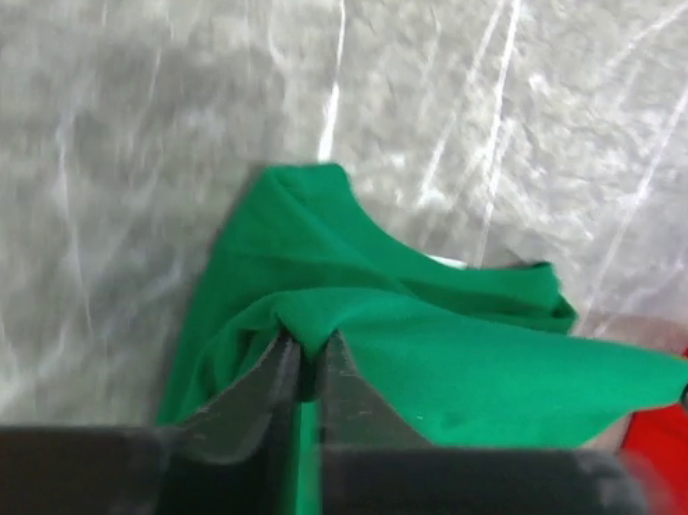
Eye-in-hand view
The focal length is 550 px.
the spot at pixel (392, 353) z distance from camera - 0.181 m
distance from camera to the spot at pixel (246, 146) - 0.186 m
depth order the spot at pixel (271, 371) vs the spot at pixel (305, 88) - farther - the spot at pixel (305, 88)
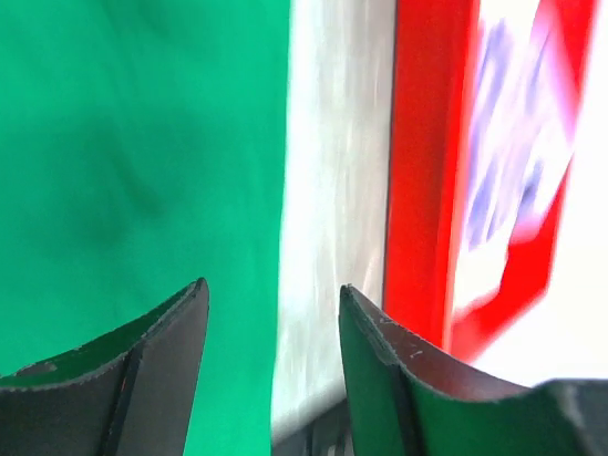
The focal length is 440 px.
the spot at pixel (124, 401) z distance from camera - 0.075 m
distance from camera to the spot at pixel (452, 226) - 0.348 m
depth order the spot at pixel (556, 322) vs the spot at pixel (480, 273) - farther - the spot at pixel (556, 322)
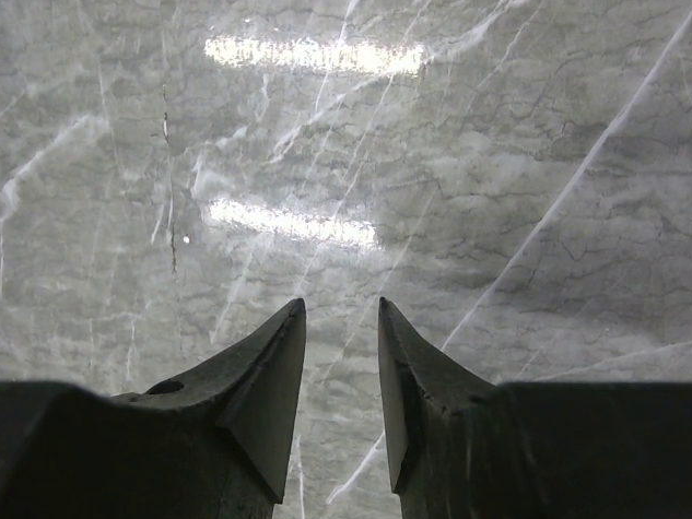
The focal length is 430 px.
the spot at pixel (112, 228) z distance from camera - 0.239 m
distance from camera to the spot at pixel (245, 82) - 0.187 m
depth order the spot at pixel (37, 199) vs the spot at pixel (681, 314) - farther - the spot at pixel (37, 199)
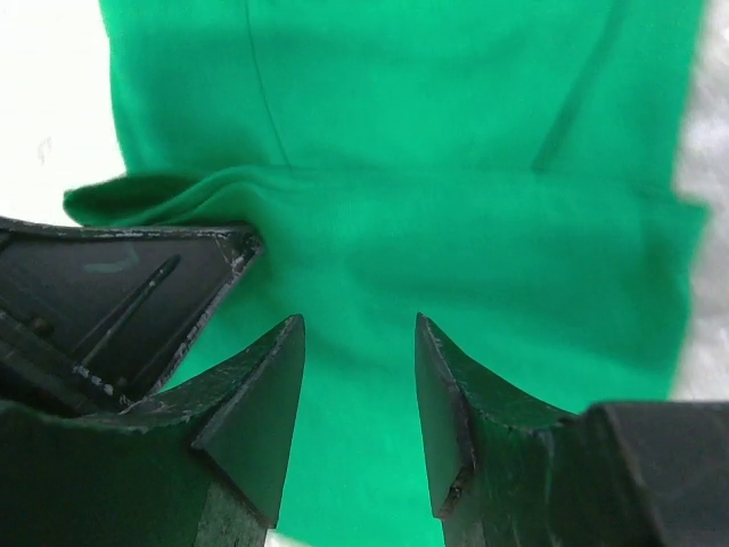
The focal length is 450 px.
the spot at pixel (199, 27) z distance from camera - 0.181 m
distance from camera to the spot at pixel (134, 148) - 0.206 m
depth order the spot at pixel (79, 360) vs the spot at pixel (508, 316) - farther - the spot at pixel (508, 316)
